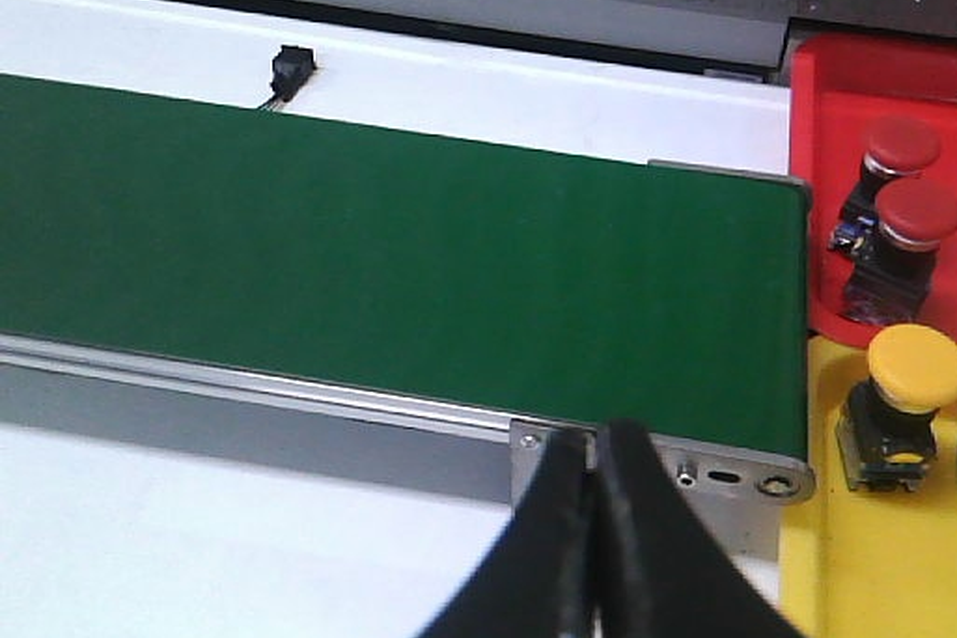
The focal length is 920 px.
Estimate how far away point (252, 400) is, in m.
0.358
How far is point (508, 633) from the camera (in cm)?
7.0
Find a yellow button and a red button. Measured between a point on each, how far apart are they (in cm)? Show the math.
Yellow button: pixel (918, 366), depth: about 35.4 cm
Red button: pixel (901, 142), depth: about 44.4 cm
Difference across the image: about 9.9 cm
Depth difference = 44.4 - 35.4 = 9.0 cm
Straight-line distance = sqrt(difference across the image^2 + depth difference^2) = sqrt(9.9^2 + 9.0^2) = 13.4 cm
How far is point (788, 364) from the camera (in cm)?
36.2
